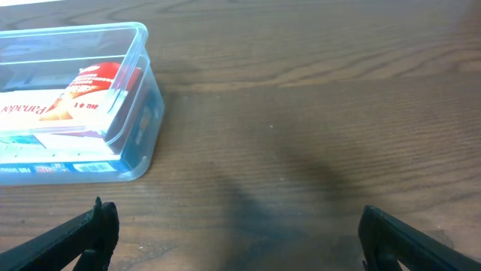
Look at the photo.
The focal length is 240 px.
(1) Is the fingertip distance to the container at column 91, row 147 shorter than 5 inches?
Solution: No
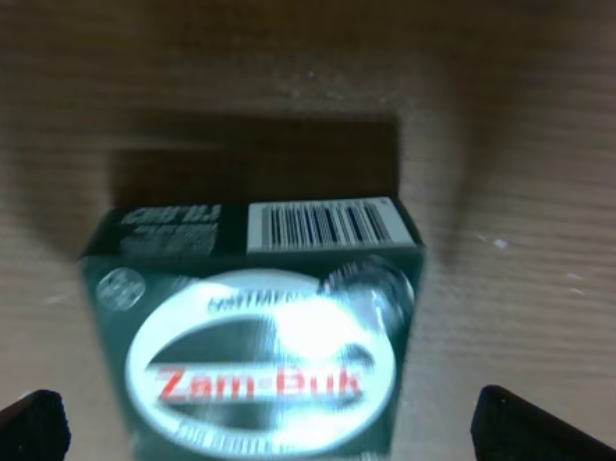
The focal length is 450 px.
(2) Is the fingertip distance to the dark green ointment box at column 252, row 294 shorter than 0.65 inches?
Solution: No
